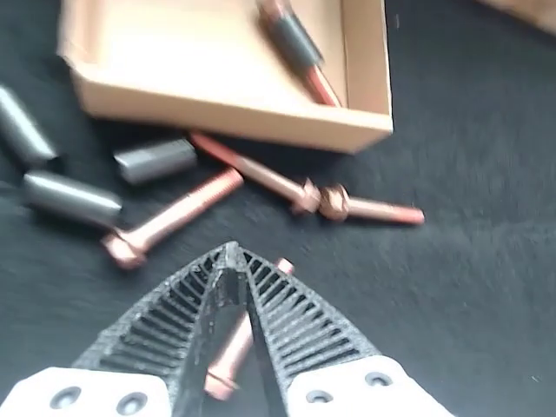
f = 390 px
[request] In three-dimensional space, how far apart are the copper bolt at pixel (228, 352) and the spot at (476, 162)? (in centimeters) No need to be exact.
[reply] 22 centimetres.
[request] ok so the spot at (307, 142) and the spot at (243, 254), which one is further away from the camera in this shot
[reply] The spot at (307, 142).
[request] Measure the straight-line distance from the spot at (307, 142) to the spot at (243, 254). (in centimeters) No need to be exact.
[reply] 11 centimetres.
